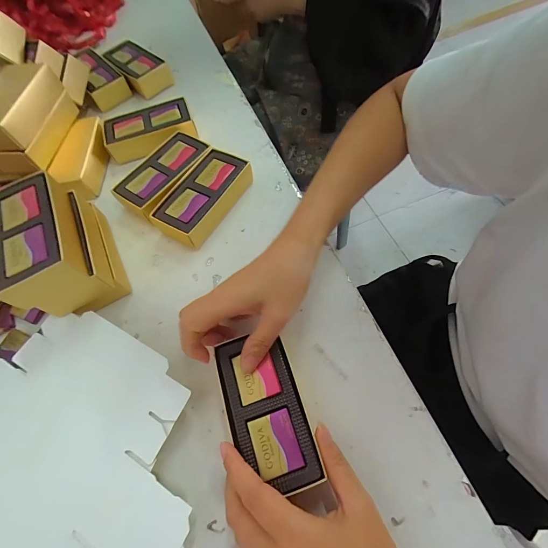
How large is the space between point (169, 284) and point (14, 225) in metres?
0.134

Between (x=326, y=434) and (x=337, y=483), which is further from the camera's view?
(x=326, y=434)

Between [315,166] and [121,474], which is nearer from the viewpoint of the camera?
[121,474]

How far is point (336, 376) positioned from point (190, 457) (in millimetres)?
136

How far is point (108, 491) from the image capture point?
0.215 metres

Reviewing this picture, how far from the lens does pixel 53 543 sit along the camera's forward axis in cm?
20.4

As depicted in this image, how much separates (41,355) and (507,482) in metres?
0.483

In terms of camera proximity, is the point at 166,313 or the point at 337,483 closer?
the point at 337,483

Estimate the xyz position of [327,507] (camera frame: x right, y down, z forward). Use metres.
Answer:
(0.038, 0.169, 0.218)

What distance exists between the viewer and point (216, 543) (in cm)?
21.5

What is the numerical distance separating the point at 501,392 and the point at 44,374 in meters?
0.392

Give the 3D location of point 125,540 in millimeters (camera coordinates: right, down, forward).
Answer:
(-100, 179, 202)

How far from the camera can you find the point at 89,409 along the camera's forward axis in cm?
24.2

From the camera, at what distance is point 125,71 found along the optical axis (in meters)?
0.453

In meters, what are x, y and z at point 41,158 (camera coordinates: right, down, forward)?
(-0.270, -0.134, 0.347)

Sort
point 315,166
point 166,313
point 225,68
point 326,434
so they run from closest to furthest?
point 326,434 → point 166,313 → point 225,68 → point 315,166

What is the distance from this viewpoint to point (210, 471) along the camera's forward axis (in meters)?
0.237

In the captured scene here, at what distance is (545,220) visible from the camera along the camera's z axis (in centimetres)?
20.7

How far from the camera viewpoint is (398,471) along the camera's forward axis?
22.5 centimetres

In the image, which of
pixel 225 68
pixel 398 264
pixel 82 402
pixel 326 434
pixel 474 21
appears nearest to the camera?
pixel 326 434

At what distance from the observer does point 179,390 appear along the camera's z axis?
238mm

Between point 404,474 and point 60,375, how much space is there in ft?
0.941

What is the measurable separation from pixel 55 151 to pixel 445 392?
1.825ft
